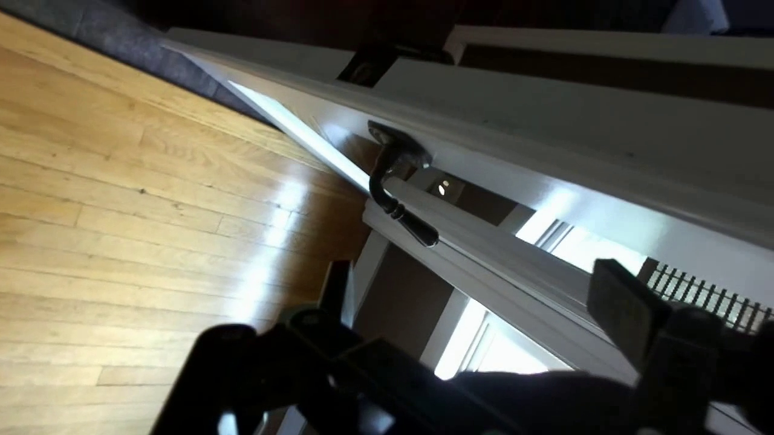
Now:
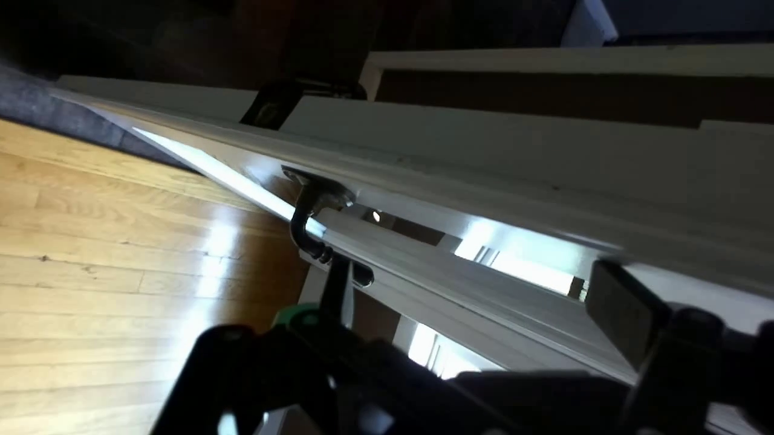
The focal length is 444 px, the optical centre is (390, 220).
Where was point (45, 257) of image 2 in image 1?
[142, 190]
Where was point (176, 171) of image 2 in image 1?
[260, 125]
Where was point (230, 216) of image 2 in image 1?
[302, 173]
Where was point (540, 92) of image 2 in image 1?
[630, 79]
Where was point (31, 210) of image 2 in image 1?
[135, 147]
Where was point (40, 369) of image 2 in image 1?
[130, 288]
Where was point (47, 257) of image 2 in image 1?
[144, 190]
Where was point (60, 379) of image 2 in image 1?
[145, 300]
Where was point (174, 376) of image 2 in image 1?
[238, 313]
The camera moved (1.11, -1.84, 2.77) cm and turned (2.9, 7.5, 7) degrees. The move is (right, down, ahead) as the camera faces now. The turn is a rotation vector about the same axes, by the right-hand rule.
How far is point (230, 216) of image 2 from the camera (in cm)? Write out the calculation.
In image 1: (302, 173)
Lens distortion: small
Corrected for the turn = (302, 173) rotated by (-2.9, -7.5, -7) degrees = (236, 209)
Parallax in y = 209 - 216 = -7 px, too small to triangulate
Estimated depth: about 125.2 cm
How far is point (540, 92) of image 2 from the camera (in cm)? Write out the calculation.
In image 1: (630, 79)
Lens distortion: small
Corrected for the turn = (630, 79) rotated by (-2.9, -7.5, -7) degrees = (541, 88)
Parallax in y = 88 - 92 = -4 px, too small to triangulate
Estimated depth: about 101.1 cm
